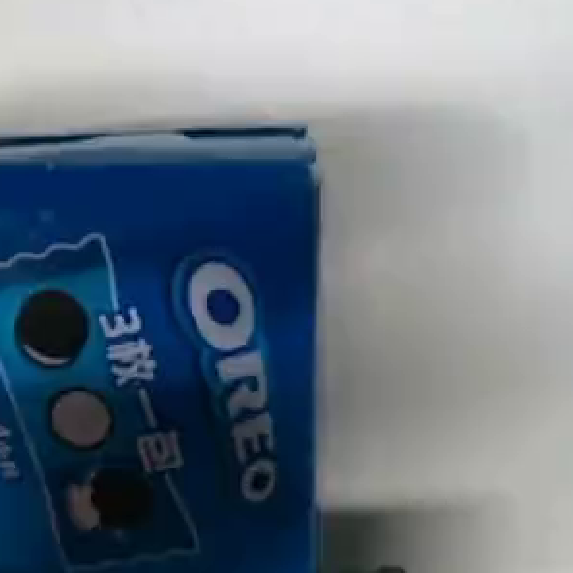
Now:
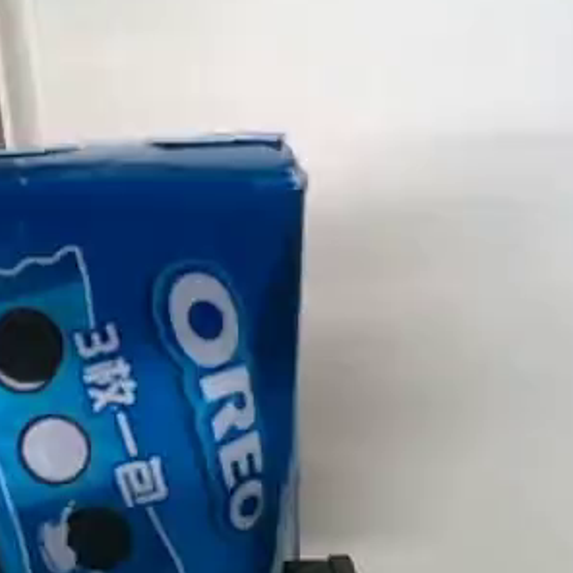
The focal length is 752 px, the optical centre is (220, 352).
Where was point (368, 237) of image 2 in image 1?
[406, 62]
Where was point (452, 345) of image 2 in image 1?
[529, 235]
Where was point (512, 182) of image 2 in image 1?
out of view
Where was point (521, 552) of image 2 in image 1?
out of view
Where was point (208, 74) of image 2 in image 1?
out of view
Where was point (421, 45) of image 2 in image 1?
out of view
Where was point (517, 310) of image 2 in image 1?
out of view
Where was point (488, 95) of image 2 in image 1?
out of view
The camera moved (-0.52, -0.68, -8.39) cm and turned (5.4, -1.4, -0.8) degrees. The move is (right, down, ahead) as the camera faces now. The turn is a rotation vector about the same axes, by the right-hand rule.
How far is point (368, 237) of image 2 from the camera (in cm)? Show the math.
In image 1: (406, 62)
Lens distortion: small
Corrected for the turn = (406, 62) rotated by (-5.4, 1.4, 0.8) degrees = (423, 142)
Parallax in y = 142 - 237 = -95 px
Pixels from centre = 142 - 352 = -210 px
Depth = (focal length * move down - pixels from centre * move ahead) / parallax = (752 * (-0.68) - (-210) * (-8.39)) / (-95) = (-511.36 - 1761.9) / (-95) = -2273.26 / (-95) = 23.9 cm
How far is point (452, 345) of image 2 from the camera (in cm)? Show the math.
In image 1: (529, 235)
Lens distortion: small
Corrected for the turn = (529, 235) rotated by (-5.4, 1.4, 0.8) degrees = (549, 310)
Parallax in x = 549 - 452 = 97 px
Pixels from centre = 549 - 220 = 329 px
Depth = (focal length * move right - pixels from centre * move ahead) / parallax = (752 * (-0.52) - 329 * (-8.39)) / 97 = (-391.04 - (-2760.31)) / 97 = 2369.27 / 97 = 24.4 cm
